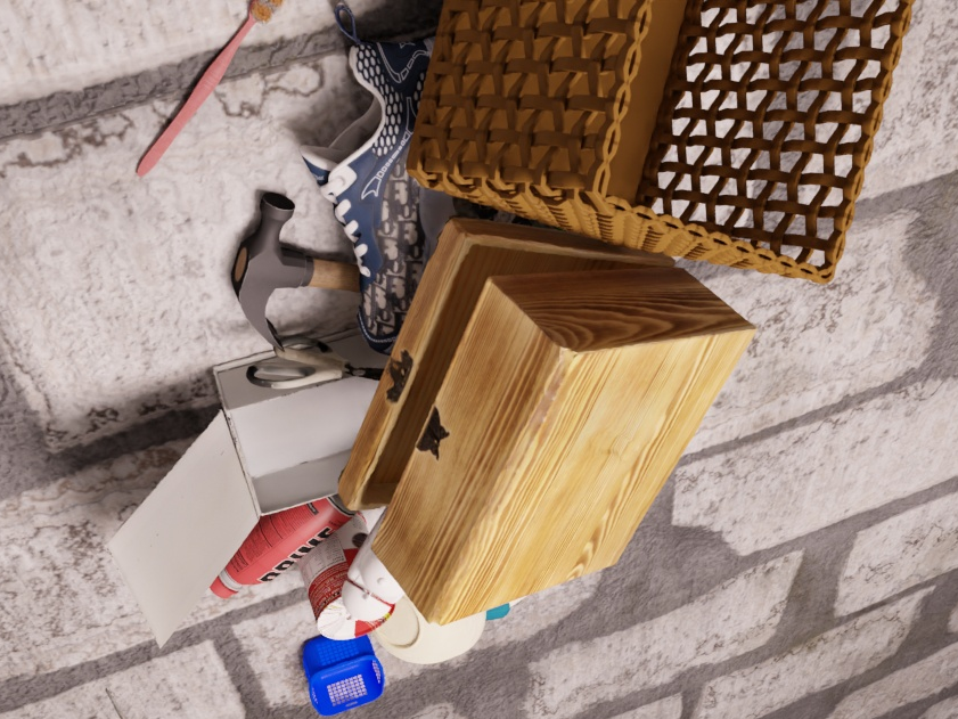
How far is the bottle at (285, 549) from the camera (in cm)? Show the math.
Edges: (212, 592), (335, 497)
Real size ≈ 16.4 cm
Apparent size = sqrt((335 - 212)^2 + (592 - 497)^2) = 155 px
Focal length ≈ 1050 px
Depth = focal length * real size / apparent size = 1050 * 16.4 / 155 = 111.1 cm
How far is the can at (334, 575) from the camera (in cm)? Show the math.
Edges: (345, 522), (366, 635)
Real size ≈ 12.5 cm
Apparent size = sqrt((366 - 345)^2 + (635 - 522)^2) = 115 px
Depth = focal length * real size / apparent size = 1050 * 12.5 / 115 = 114.1 cm
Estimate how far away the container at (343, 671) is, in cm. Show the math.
Edges: (304, 675), (384, 675)
Real size ≈ 10.2 cm
Apparent size = 384 - 304 = 80 px
Depth = focal length * real size / apparent size = 1050 * 10.2 / 80 = 133.9 cm
